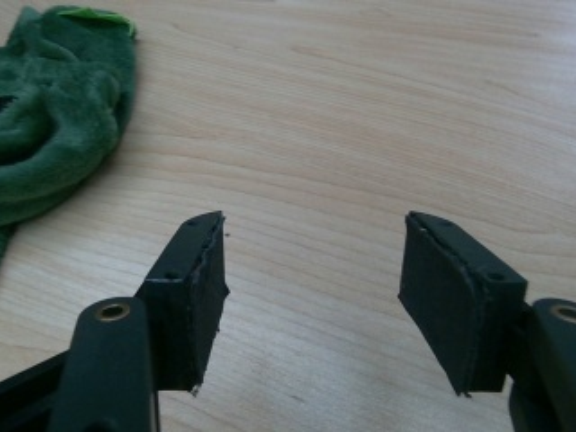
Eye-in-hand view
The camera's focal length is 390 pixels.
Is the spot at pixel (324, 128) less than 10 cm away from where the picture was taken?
no

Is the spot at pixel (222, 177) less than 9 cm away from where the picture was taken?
no

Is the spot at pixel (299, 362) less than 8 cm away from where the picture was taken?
no

